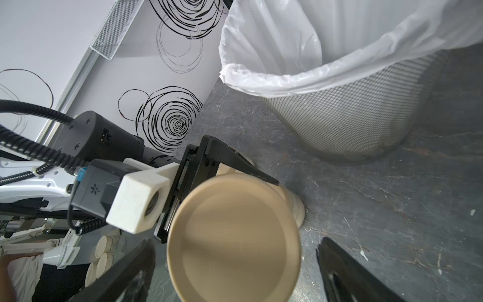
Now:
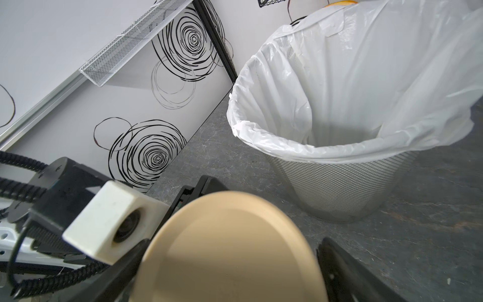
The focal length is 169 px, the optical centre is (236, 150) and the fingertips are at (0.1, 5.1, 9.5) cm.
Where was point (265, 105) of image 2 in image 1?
[263, 46]
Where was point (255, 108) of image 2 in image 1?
[248, 50]
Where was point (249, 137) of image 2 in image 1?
[233, 80]
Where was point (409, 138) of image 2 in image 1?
[393, 41]
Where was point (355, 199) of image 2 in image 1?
[363, 135]
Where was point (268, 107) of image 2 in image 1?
[267, 47]
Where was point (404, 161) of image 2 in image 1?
[408, 78]
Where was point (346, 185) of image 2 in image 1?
[342, 118]
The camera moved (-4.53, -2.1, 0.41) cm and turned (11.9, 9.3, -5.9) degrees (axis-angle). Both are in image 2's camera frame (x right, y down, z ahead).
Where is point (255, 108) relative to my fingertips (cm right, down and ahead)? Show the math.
Match in image 1: (248, 50)
Lens distortion: small
Corrected for the turn = (248, 50) rotated by (-11.9, -9.3, 5.9) degrees = (228, 93)
Shift in x = 228 - 255 = -27 px
Pixels from centre = 228 - 236 = -8 px
Depth = (focal length * move right - pixels from centre * move ahead) / shift = (169 * (-4.53) - (-8) * 0.41) / (-27) = (-765.57 - (-3.28)) / (-27) = -762.29 / (-27) = 28.2 cm
Right of the camera: about 3.1 cm
Down from the camera: about -6.6 cm
Offset = (right, down, depth) - fingertips = (3.1, -6.6, 28.2) - (0.1, 5.1, 9.5) = (3.0, -11.7, 18.7) cm
Between the fingers? no
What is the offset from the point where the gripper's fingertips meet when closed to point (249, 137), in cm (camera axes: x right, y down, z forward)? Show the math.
Match in image 1: (233, 80)
Lens distortion: small
Corrected for the turn = (233, 80) rotated by (-11.9, -9.3, 5.9) degrees = (211, 116)
Shift in x = 211 - 249 = -38 px
Pixels from centre = 211 - 236 = -25 px
Depth = (focal length * move right - pixels from centre * move ahead) / shift = (169 * (-4.53) - (-25) * 0.41) / (-38) = (-765.57 - (-10.25)) / (-38) = -755.32 / (-38) = 19.9 cm
Right of the camera = (x - centre x) * depth / focal length = (249 - 236) * 19.9 / 169 = 1.5 cm
Down from the camera = (y - centre y) * depth / focal length = (137 - 150) * 19.9 / 169 = -1.5 cm
Offset = (right, down, depth) - fingertips = (1.5, -1.5, 19.9) - (0.1, 5.1, 9.5) = (1.4, -6.6, 10.4) cm
Between the fingers? no
